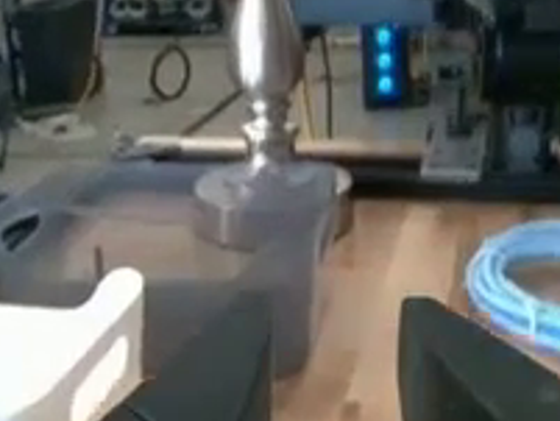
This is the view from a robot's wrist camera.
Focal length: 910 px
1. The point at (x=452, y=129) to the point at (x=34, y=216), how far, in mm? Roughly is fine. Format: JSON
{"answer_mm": 346}
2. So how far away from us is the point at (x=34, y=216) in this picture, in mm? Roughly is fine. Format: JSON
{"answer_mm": 498}
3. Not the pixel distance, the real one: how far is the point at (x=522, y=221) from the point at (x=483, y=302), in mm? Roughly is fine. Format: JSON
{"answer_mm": 135}
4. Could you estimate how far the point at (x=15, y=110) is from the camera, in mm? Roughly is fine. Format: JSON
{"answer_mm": 3672}
